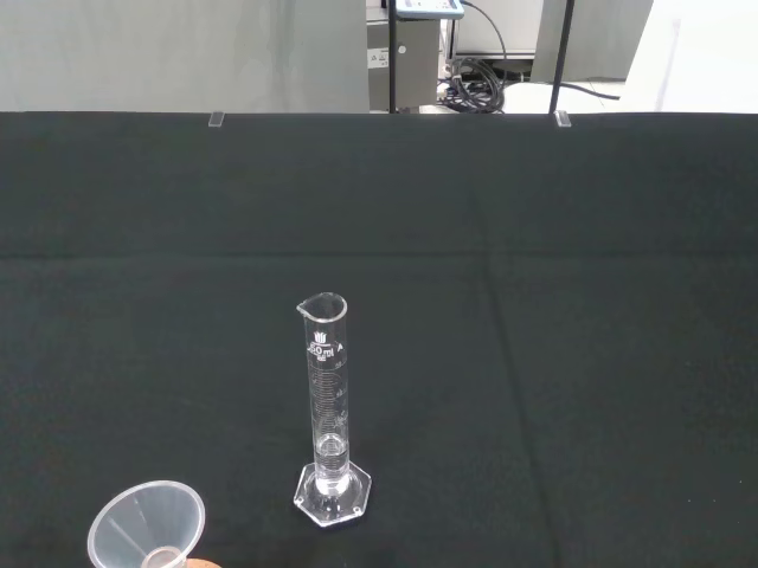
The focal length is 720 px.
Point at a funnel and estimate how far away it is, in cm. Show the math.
Pixel: (151, 525)
Opposite edges: (92, 524), (203, 524)
Size in pixels = 203 - 92 = 111 px
Real size ≈ 6.0 cm
Distance = focal length × real size / size in pixels = 720 × 6.0 / 111 = 38.9 cm
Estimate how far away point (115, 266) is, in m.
0.77
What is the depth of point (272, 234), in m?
0.82
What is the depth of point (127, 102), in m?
1.39
